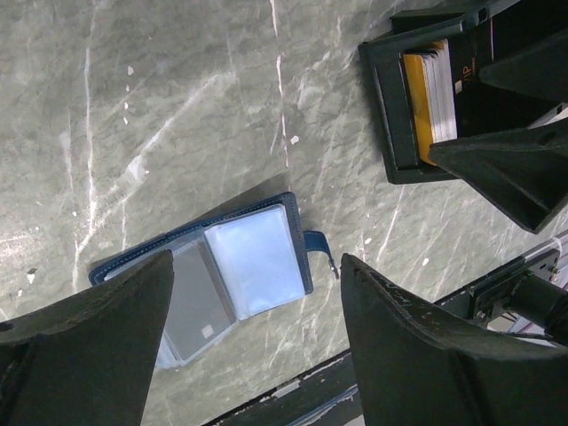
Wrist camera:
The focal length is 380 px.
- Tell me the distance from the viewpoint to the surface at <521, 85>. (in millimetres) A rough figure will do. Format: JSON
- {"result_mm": 276}
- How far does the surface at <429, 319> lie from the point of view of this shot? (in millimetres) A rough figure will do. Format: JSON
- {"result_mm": 84}
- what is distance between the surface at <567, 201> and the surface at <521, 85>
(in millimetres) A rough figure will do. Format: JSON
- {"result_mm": 110}
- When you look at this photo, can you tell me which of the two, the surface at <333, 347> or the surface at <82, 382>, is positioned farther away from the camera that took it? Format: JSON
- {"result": "surface at <333, 347>"}
